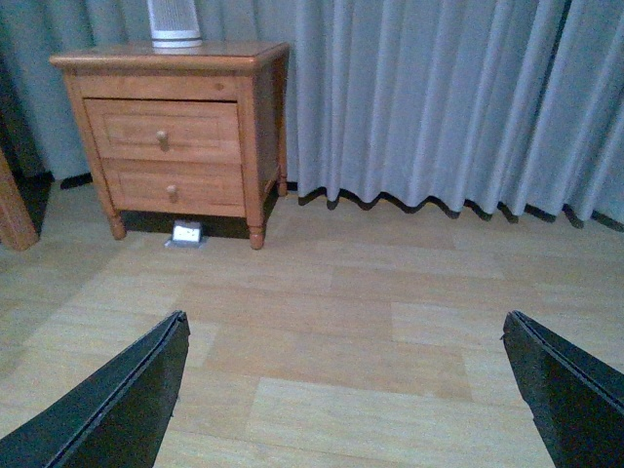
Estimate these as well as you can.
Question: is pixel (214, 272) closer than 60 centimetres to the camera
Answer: No

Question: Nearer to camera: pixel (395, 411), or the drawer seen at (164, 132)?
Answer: Pixel (395, 411)

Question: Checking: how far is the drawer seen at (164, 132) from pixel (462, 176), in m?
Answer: Around 0.797 metres

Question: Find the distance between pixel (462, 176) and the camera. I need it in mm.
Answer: Around 1094 millimetres

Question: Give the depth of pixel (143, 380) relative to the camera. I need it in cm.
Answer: Around 7.8 centimetres

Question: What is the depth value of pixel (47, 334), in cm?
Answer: Around 82.0 centimetres

